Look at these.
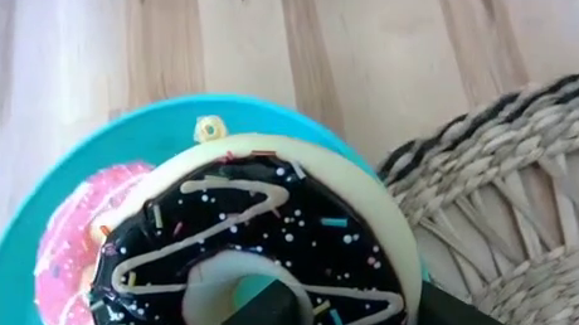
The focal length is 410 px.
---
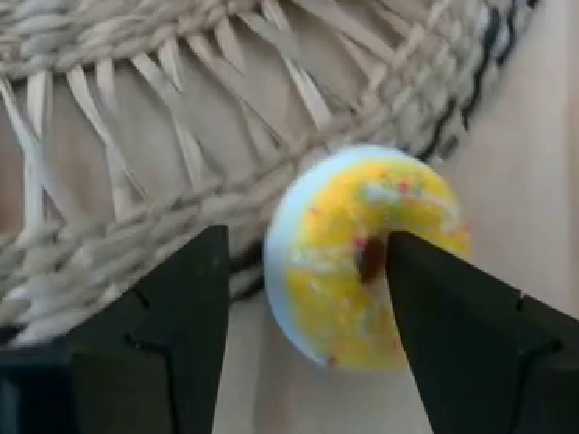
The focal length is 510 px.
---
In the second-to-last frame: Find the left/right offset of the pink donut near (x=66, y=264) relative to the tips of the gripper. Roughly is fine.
left 11 centimeters
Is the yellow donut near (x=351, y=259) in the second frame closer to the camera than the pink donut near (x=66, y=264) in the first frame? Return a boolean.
true
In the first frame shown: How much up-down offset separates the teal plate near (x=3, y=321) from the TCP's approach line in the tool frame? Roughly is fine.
down 5 centimeters
